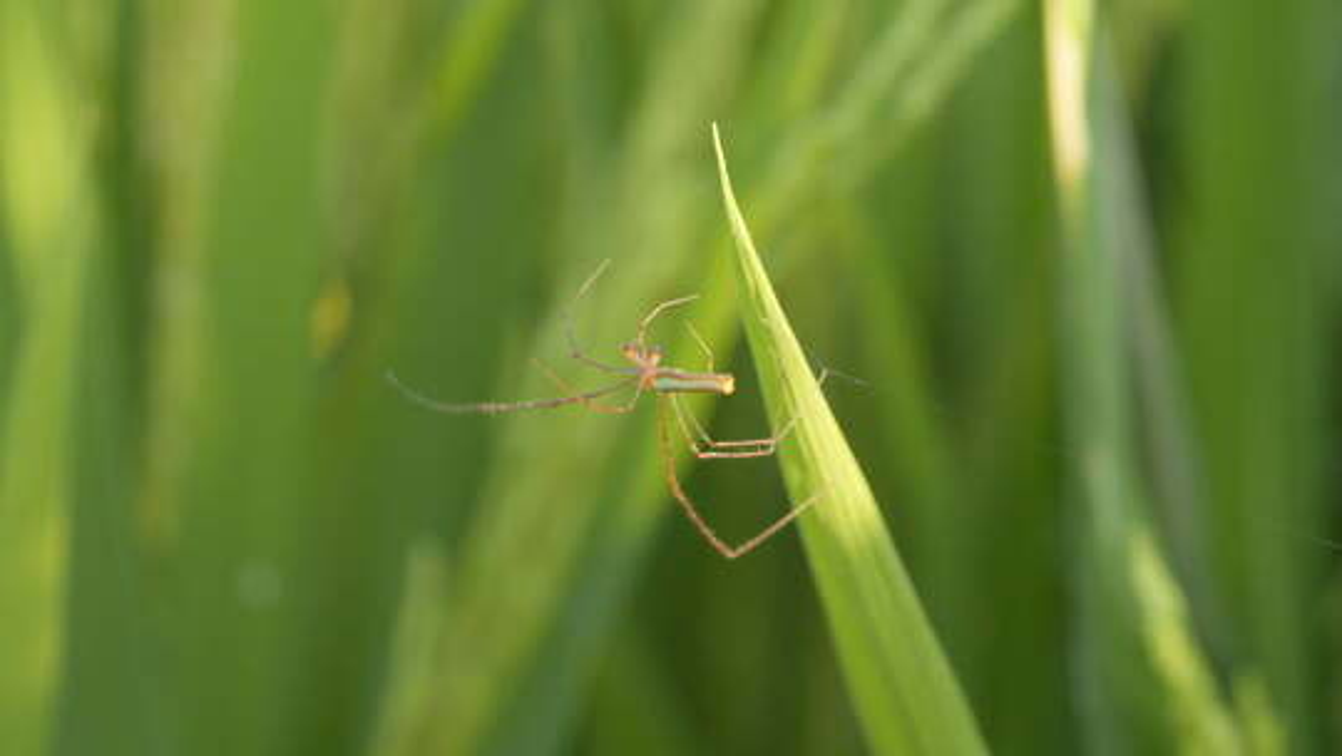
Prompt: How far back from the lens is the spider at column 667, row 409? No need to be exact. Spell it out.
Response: Twenty-three centimetres.

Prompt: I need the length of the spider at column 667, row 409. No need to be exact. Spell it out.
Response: Four centimetres.

